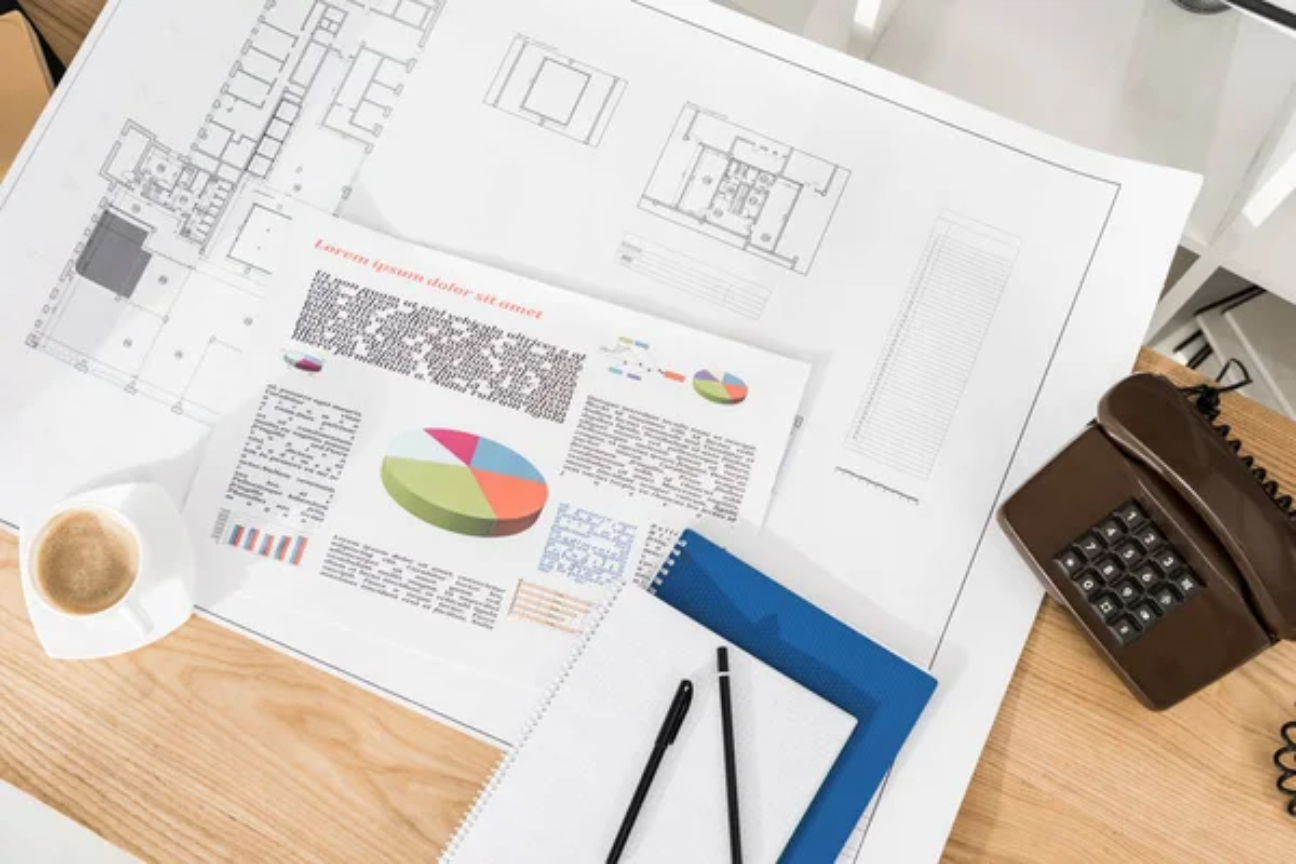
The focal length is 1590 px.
| point (x=398, y=556) observed depth | 822mm |
| point (x=128, y=679) depth estimate | 820mm |
| depth of the white paper at (x=467, y=463) | 825mm |
| distance from camera to point (x=443, y=385) | 833mm |
